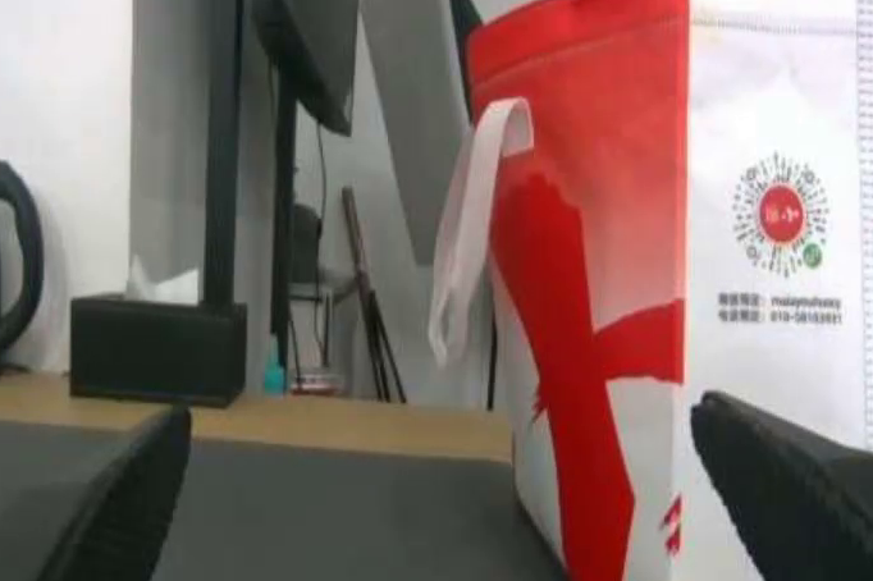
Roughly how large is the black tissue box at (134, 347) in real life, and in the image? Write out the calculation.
Actual span ≈ 21.6 cm
Edge pixels: (70, 343), (245, 356)
Span in pixels = sqrt((245 - 70)^2 + (356 - 343)^2) = 175 px
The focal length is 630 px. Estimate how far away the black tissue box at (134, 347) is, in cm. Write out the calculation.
Distance = focal length * actual span / span in pixels = 630 * 21.6 / 175 = 77.8 cm
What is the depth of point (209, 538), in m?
0.459
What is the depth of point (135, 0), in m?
0.860
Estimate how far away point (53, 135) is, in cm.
87.3
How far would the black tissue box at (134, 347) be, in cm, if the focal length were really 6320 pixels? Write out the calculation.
Distance = focal length * actual span / span in pixels = 6320 * 21.6 / 175 = 780.1 cm
